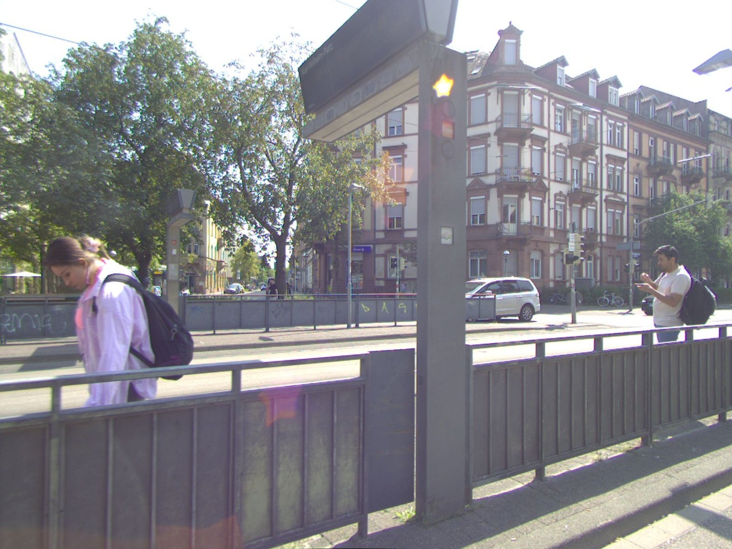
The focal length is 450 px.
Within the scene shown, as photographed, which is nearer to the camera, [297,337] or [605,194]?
[297,337]

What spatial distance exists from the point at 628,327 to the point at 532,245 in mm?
19424

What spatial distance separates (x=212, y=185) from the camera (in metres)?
18.8

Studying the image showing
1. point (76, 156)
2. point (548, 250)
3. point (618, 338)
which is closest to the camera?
point (618, 338)

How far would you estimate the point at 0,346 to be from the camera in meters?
8.33

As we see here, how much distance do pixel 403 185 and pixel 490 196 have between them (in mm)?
6803

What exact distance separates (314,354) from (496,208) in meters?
26.5

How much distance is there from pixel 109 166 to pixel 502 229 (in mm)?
25091

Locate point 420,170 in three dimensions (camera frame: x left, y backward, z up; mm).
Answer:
(-306, -2570, 566)

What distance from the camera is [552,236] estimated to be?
114 feet

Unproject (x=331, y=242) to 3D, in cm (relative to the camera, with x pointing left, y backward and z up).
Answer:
(278, -3633, 247)

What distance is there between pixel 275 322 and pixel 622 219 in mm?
37635

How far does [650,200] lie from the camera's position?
41.4m

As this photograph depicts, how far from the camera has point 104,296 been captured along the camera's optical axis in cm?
210

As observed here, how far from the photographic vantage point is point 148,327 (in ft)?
7.47

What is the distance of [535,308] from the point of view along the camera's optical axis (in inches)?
735

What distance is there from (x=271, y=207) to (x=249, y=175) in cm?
210

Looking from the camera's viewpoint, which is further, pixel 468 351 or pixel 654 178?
pixel 654 178

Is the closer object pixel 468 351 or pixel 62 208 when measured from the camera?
pixel 468 351

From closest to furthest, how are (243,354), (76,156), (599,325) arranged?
1. (243,354)
2. (599,325)
3. (76,156)

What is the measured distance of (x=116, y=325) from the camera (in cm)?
213

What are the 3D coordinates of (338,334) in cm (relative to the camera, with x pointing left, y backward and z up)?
(69, -1120, -144)

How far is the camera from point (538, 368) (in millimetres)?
7769
